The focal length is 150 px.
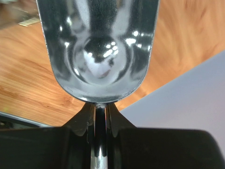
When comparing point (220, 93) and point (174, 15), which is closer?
point (174, 15)

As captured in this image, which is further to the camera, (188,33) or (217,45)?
(217,45)

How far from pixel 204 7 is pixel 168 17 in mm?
65

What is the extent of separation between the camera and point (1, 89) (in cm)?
28.0

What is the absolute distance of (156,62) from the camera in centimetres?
34.2

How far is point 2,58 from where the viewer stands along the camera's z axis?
0.769ft

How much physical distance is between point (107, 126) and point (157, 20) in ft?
0.784

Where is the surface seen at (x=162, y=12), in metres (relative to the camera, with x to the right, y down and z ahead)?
(0.082, -0.118, 0.253)

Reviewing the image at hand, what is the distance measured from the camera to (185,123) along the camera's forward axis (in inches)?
15.80

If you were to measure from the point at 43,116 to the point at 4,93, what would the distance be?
0.399 ft

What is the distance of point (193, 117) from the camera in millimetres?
396

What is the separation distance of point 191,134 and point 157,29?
0.892 ft

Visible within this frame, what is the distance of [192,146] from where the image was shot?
0.033m

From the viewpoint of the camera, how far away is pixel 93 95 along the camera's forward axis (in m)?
0.102

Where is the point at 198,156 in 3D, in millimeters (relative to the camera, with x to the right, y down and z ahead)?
(18, 15, 32)

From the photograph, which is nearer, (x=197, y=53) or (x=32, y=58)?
(x=32, y=58)

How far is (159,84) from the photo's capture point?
40.9 cm
